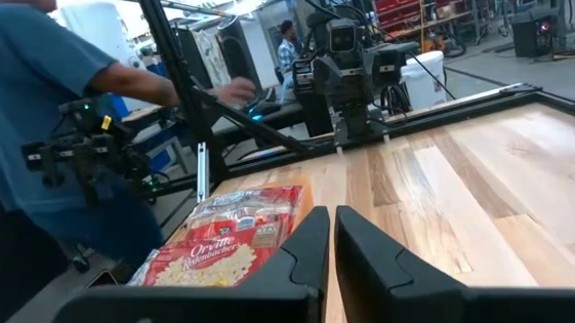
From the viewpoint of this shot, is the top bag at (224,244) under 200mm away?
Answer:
No.
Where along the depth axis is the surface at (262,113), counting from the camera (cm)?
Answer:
The depth is 140cm.
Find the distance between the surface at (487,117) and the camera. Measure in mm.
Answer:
Close to 803mm.
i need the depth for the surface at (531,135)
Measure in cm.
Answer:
Roughly 63cm from the viewpoint.
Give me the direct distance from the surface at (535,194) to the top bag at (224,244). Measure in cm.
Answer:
My estimate is 43cm.
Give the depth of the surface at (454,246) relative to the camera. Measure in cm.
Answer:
Its depth is about 40cm.
